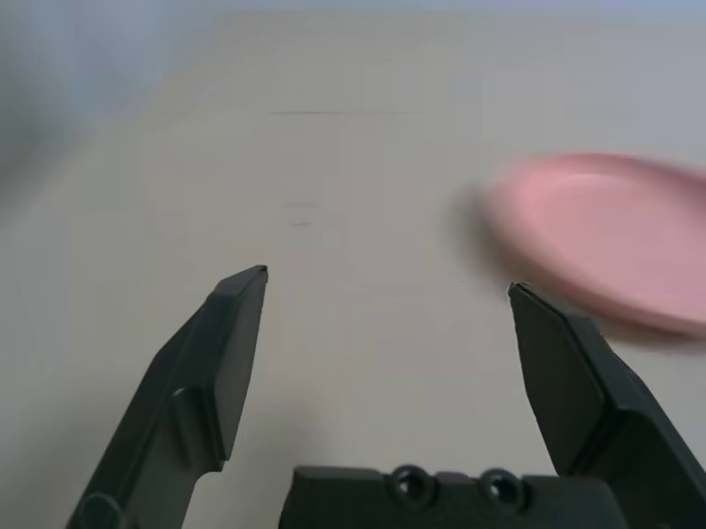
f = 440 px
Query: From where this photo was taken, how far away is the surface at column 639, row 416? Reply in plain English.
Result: From where the picture was taken, the surface at column 639, row 416 is about 76 millimeters away.
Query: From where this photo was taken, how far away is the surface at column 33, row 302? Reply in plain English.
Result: From where the picture was taken, the surface at column 33, row 302 is about 252 millimeters away.
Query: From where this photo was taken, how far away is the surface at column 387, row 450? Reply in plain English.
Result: From where the picture was taken, the surface at column 387, row 450 is about 180 millimeters away.
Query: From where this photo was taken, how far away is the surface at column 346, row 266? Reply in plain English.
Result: From where the picture was taken, the surface at column 346, row 266 is about 268 millimeters away.
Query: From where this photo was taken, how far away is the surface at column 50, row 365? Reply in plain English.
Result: From where the picture was taken, the surface at column 50, row 365 is about 218 millimeters away.
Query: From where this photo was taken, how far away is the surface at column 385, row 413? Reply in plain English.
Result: From where the picture was taken, the surface at column 385, row 413 is about 192 millimeters away.
